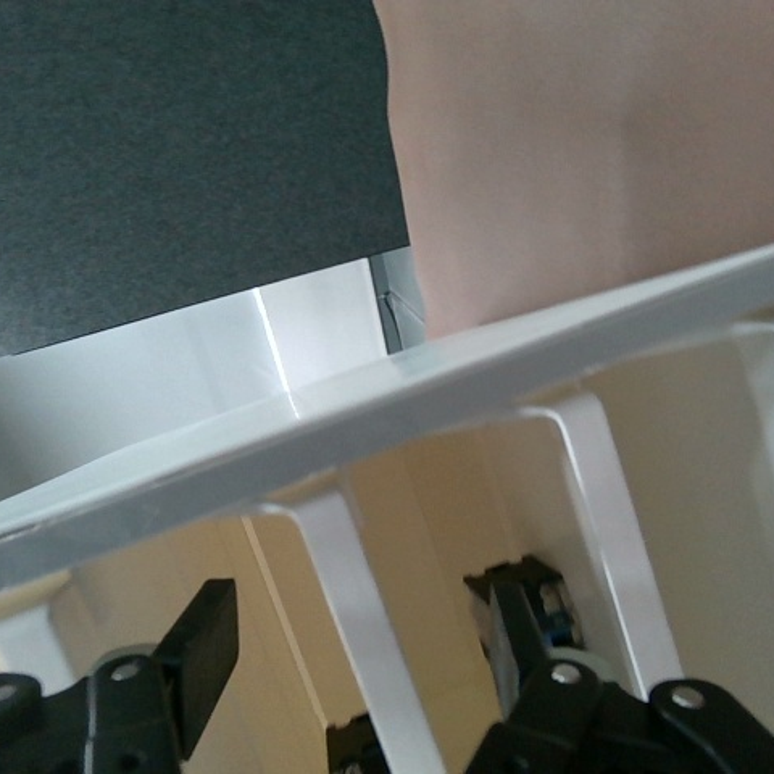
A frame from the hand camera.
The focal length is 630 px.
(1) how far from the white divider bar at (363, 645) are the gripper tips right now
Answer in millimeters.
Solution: 21
